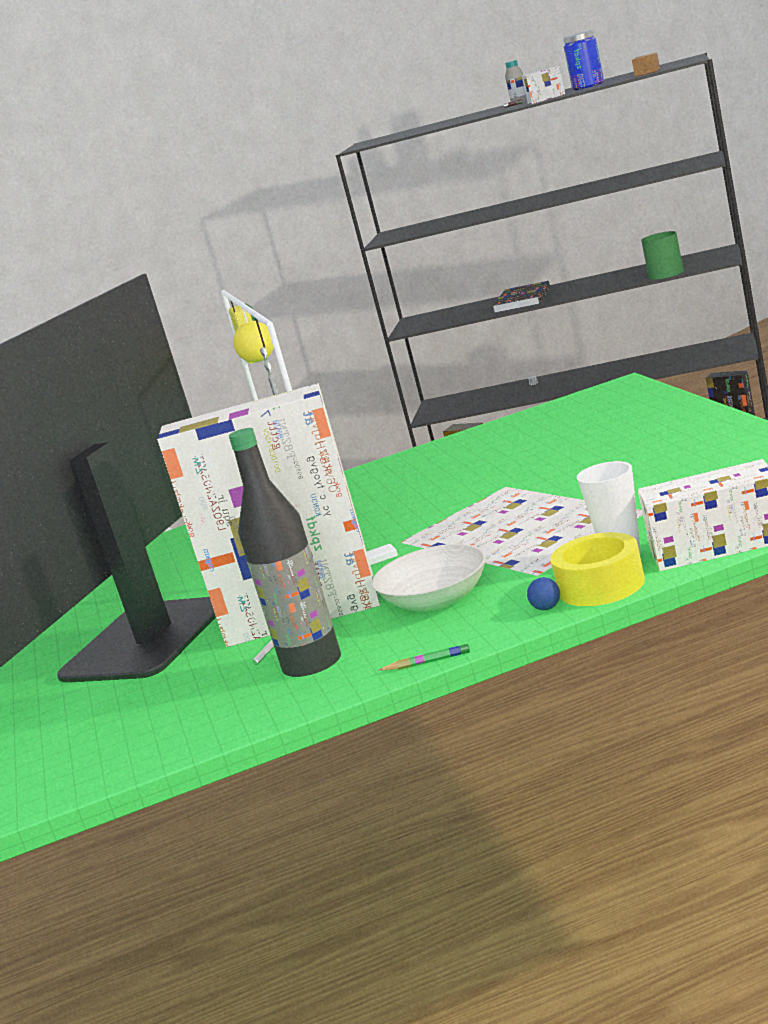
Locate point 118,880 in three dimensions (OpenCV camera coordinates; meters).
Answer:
(-0.527, 0.732, 2.678)

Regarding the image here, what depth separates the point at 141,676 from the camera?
1.733 metres

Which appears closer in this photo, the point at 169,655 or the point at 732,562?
the point at 732,562

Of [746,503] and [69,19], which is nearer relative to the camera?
[746,503]

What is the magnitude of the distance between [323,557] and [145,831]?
52.36 inches

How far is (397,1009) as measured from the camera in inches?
83.21

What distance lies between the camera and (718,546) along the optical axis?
1619 millimetres

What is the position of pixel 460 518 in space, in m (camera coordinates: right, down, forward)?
(0.112, 0.010, 1.981)

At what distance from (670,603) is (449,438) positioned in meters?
0.848

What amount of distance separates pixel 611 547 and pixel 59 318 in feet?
2.507

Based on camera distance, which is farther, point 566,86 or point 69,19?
point 566,86

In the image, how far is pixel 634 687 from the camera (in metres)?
2.863

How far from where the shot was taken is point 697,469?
1.919 m

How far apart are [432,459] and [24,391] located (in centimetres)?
81.2

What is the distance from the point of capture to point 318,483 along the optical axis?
1.696 m

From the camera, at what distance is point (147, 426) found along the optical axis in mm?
1901

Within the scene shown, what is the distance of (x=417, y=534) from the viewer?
6.448ft
